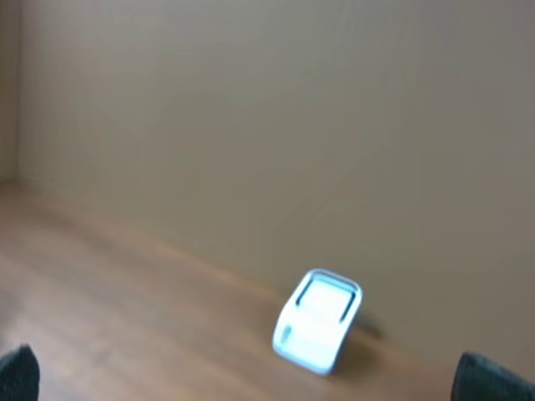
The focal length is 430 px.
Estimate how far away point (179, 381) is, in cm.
51.0
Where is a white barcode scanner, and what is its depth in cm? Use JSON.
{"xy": [322, 305], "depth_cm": 60.0}
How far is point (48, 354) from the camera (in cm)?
51.2
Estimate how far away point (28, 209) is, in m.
0.893
